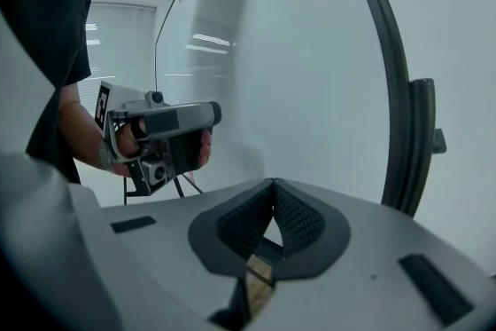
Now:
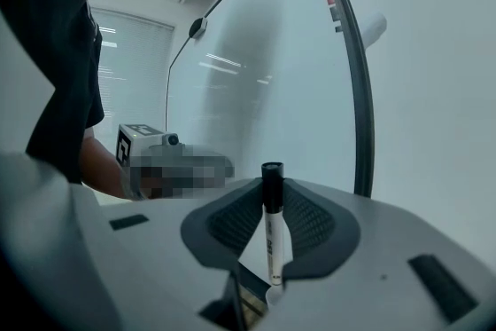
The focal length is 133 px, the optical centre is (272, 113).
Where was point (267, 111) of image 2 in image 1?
[261, 14]
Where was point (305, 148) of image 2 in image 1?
[311, 29]
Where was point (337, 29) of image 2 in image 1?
out of view
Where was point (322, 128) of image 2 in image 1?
[327, 0]
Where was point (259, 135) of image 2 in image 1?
[254, 43]
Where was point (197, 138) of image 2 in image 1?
[188, 93]
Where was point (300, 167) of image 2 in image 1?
[310, 53]
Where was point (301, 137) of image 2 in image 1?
[305, 19]
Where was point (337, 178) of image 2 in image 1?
[360, 47]
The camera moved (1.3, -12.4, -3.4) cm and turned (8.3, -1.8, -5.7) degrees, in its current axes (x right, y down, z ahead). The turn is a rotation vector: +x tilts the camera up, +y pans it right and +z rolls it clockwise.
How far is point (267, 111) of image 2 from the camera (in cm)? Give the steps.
In image 1: (261, 14)
Lens distortion: too large to triangulate
Depth ≈ 23.6 cm
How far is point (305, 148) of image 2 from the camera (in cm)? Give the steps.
In image 1: (311, 29)
Lens distortion: too large to triangulate
Depth ≈ 18.7 cm
